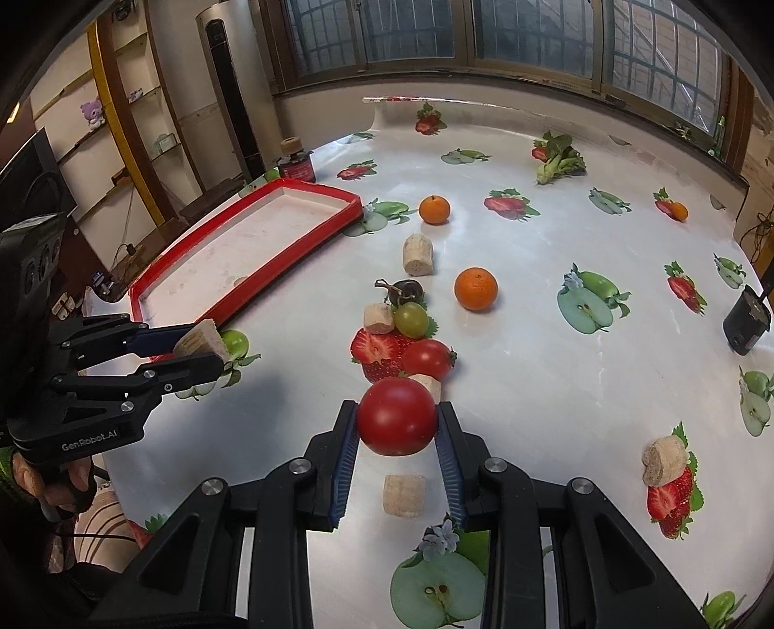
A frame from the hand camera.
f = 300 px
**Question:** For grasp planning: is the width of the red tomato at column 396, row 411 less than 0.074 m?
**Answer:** Yes

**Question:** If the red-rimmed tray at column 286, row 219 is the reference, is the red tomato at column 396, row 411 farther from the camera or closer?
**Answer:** Closer

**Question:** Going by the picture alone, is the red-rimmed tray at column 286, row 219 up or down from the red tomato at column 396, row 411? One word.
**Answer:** Up

